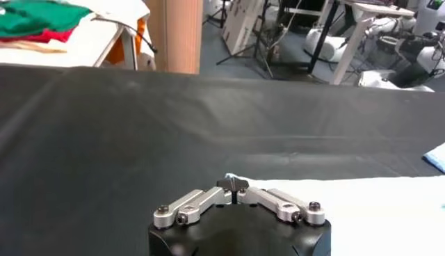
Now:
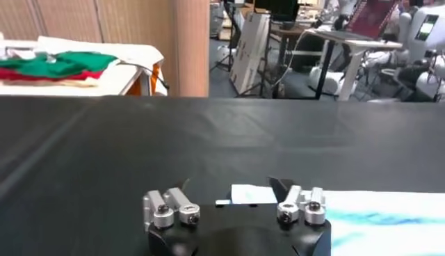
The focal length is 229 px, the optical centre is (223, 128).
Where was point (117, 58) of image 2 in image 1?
[92, 12]
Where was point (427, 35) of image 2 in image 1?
[440, 3]
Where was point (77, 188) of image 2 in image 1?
[36, 219]
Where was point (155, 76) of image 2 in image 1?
[140, 36]
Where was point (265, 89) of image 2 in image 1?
[259, 51]
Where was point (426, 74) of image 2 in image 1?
[432, 48]
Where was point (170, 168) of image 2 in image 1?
[162, 184]
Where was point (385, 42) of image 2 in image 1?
[397, 8]
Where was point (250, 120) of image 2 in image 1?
[259, 111]
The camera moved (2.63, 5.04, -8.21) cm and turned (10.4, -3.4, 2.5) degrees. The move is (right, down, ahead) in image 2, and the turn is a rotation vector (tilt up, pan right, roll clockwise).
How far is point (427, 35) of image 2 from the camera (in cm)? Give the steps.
Match in image 1: (440, 3)
Lens distortion: small
Without the rotation = (440, 3) rotated by (-10.4, 3.4, -2.5) degrees = (443, 38)
Parallax in x = 443 - 427 = 16 px
Pixels from centre = 443 - 223 = 220 px
Depth = (focal length · move right - pixels from centre · move ahead) / parallax = (229 · 2.63 - 220 · (-8.21)) / 16 = (602.27 - (-1806.2)) / 16 = 2408.47 / 16 = 150.5 cm
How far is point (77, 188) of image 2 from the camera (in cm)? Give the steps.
Match in image 1: (36, 219)
Lens distortion: small
Without the rotation = (36, 219) rotated by (-10.4, 3.4, -2.5) degrees = (46, 274)
Parallax in y = 274 - 188 = 86 px
Pixels from centre = 274 - 128 = 146 px
Depth = (focal length · move down - pixels from centre · move ahead) / parallax = (229 · 5.04 - 146 · (-8.21)) / 86 = (1154.16 - (-1198.66)) / 86 = 2352.82 / 86 = 27.4 cm
